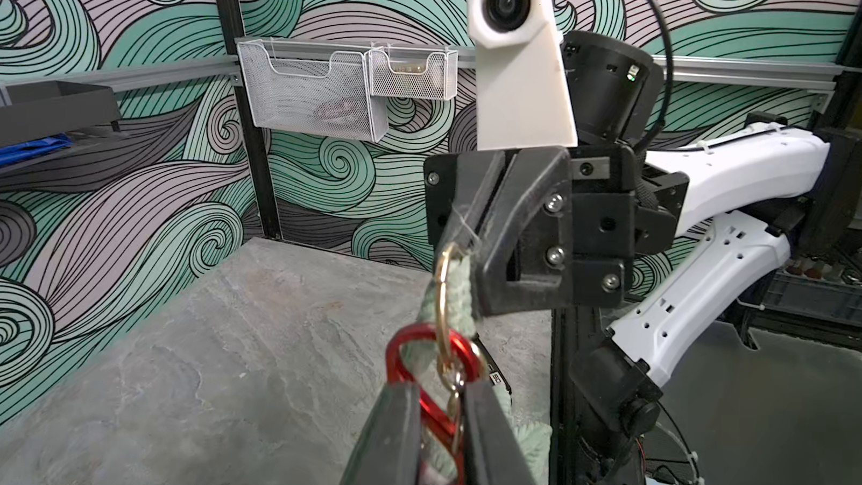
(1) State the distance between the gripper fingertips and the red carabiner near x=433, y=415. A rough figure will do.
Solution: The gap is 1 cm.
